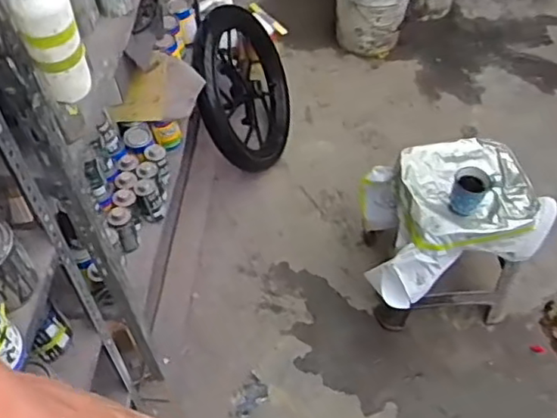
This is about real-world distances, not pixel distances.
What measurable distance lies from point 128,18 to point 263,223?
0.95 meters

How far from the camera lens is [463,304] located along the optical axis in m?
1.72

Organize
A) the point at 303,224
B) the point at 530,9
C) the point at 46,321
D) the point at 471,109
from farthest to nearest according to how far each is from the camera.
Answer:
1. the point at 530,9
2. the point at 471,109
3. the point at 303,224
4. the point at 46,321

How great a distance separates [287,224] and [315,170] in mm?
223

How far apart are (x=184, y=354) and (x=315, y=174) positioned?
2.456ft

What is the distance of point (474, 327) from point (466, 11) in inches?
59.54

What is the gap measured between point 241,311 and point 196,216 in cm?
35.5

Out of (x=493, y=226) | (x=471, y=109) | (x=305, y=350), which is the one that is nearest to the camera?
(x=493, y=226)

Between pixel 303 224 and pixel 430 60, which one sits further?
pixel 430 60

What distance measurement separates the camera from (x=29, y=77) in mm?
764

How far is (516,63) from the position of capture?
2481 millimetres

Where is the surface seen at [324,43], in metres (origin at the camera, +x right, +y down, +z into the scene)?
(0.200, -0.726, 2.643)

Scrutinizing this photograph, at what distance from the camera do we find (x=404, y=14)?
7.618ft

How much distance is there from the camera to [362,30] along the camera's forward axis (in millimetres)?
2309

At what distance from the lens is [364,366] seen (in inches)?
66.25

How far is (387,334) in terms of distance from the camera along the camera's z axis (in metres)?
1.72

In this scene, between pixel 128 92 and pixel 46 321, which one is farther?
pixel 128 92

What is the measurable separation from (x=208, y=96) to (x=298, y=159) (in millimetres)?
461

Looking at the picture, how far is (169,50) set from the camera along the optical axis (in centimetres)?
167.2

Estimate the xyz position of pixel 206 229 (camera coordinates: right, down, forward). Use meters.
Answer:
(-0.230, 0.067, 1.921)

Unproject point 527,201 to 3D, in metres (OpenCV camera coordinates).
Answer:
(0.603, -0.019, 1.474)

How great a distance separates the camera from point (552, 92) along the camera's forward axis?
232.7 cm

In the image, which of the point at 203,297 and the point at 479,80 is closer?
the point at 203,297
